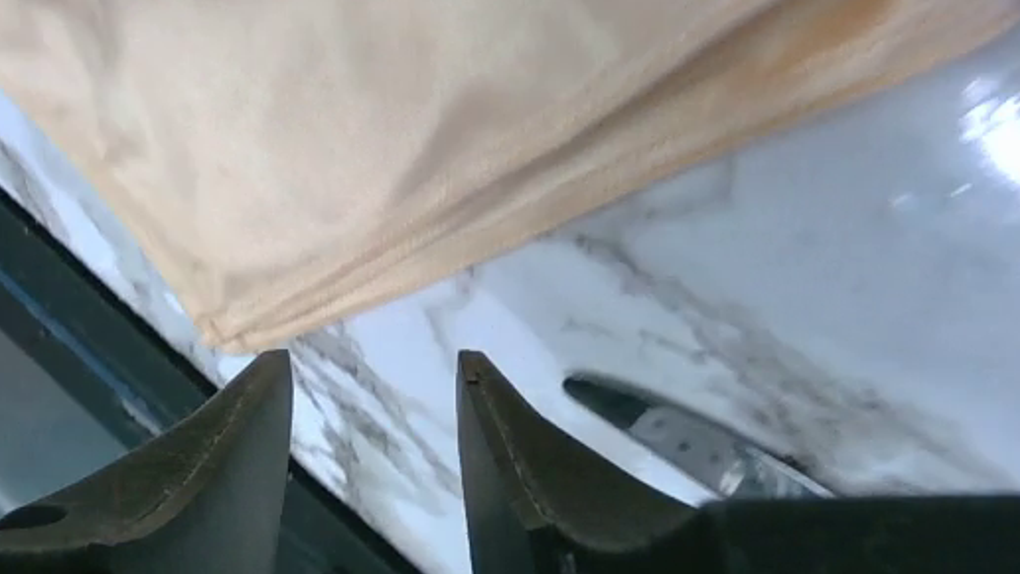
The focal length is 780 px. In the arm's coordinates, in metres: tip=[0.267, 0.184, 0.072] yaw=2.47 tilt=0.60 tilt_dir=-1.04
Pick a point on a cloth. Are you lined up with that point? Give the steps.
Cloth: pixel (352, 36)
Spot straight below the gripper: (498, 230)
Gap right in the image ~ -0.039 m
Gap up in the image ~ 0.041 m
Image right, in the arm's axes = (cos(yaw), sin(yaw)) = (cos(2.47), sin(2.47)) = (-0.783, 0.622)
Image up, in the arm's axes = (-sin(yaw), cos(yaw)) = (-0.622, -0.783)
Move = gap right * image right + gap up * image up = -0.039 * (-0.783, 0.622) + 0.041 * (-0.622, -0.783) = (0.005, -0.056) m
Target = tip + move = (0.267, 0.184) + (0.005, -0.056) = (0.272, 0.128) m
Distance to move = sqrt(0.005**2 + (-0.056)**2) = 0.056 m
Lined up (within 0.02 m)? 0.056 >= 0.02, so no
